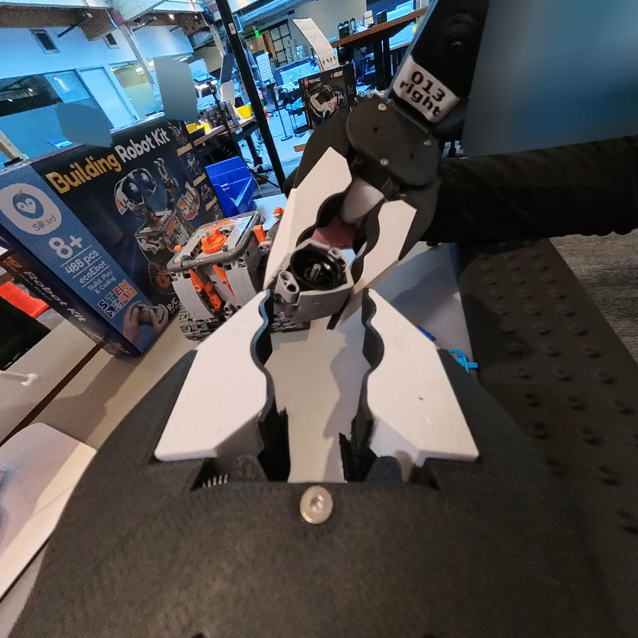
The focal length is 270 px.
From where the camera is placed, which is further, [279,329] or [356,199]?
[279,329]

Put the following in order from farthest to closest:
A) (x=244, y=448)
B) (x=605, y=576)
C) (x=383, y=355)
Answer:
(x=605, y=576), (x=383, y=355), (x=244, y=448)

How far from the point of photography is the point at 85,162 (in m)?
0.301

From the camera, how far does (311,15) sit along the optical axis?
4.942 meters

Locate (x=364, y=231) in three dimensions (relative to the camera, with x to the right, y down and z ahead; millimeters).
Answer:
(37, -71, 216)

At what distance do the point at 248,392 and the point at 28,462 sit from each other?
38.0 cm

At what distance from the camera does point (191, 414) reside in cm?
7.0

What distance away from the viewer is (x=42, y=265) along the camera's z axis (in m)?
0.266

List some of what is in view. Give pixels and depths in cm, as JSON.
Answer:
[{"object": "tracked robot model", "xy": [214, 272], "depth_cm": 28.4}, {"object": "kit box", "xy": [103, 214], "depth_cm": 31.9}]

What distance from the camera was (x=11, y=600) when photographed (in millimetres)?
200

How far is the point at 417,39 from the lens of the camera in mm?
144

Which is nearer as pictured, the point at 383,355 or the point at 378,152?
the point at 383,355

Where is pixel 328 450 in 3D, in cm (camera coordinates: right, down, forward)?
(0.8, 10.6, 21.7)

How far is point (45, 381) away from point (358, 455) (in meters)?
0.465

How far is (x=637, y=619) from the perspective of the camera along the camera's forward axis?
11.5 cm

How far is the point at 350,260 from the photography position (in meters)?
0.401

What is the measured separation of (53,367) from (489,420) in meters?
0.563

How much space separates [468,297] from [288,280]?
216mm
